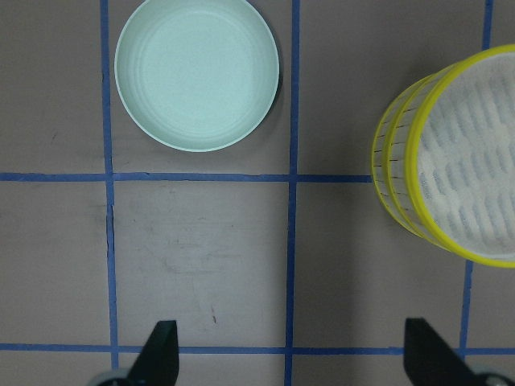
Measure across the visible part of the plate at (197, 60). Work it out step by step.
True size ≈ 20.1 cm
Edges: (115, 75), (278, 75)
Apparent size = 278 - 115 = 163 px
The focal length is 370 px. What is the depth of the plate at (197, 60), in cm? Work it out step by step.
Depth = focal length · true size / apparent size = 370 · 20.1 / 163 = 45.6 cm
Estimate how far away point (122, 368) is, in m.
0.518
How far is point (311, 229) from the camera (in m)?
0.499
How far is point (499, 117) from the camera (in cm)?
39.5
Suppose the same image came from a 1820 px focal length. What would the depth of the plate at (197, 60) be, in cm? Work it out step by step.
Depth = focal length · true size / apparent size = 1820 · 20.1 / 163 = 224.4 cm
